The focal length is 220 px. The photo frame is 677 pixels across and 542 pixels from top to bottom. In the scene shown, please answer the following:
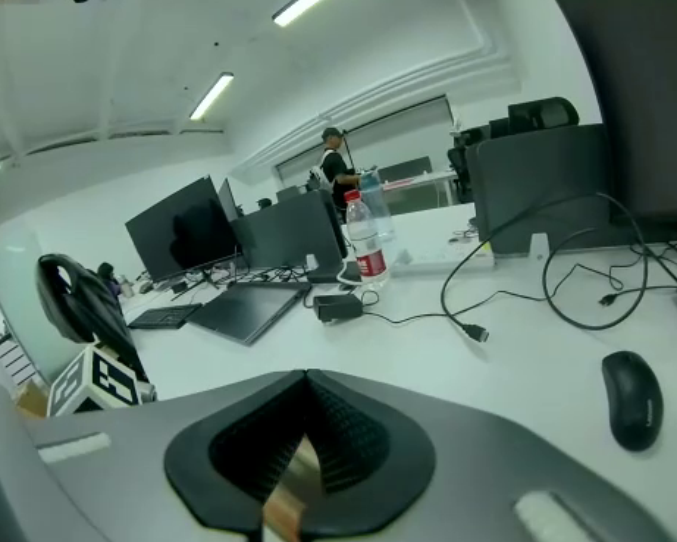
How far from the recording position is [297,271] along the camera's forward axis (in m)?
0.756

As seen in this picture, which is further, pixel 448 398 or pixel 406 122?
pixel 406 122

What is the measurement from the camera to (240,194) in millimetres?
4462

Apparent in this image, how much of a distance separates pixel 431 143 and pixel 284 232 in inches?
126.21

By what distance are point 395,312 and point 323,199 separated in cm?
37.6

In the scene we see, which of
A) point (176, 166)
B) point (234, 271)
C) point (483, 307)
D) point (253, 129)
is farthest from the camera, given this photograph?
point (253, 129)

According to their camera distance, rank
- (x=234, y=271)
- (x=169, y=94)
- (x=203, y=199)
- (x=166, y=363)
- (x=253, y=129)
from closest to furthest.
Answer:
(x=166, y=363) → (x=203, y=199) → (x=234, y=271) → (x=169, y=94) → (x=253, y=129)

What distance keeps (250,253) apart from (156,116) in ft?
14.087

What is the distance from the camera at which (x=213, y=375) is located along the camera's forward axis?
363 mm

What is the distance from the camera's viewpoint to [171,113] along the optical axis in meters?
2.800

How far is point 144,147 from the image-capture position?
2.796 meters

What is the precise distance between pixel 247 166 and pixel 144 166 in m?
2.069

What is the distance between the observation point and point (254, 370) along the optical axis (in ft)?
1.170

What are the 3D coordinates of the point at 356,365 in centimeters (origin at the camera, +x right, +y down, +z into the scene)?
(2.8, 14.0, 31.9)

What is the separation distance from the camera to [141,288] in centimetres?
142.2

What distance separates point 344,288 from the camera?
0.554 meters

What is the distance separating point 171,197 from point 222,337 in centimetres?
70.4

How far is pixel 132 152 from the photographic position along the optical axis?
8.606ft

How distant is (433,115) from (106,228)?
5338 millimetres

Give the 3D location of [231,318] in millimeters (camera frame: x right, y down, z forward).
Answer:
(-276, 126, 525)

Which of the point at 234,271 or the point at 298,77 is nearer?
the point at 234,271

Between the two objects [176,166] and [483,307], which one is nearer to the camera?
[483,307]

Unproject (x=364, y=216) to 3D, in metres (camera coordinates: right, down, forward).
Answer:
(0.056, -0.113, 0.455)
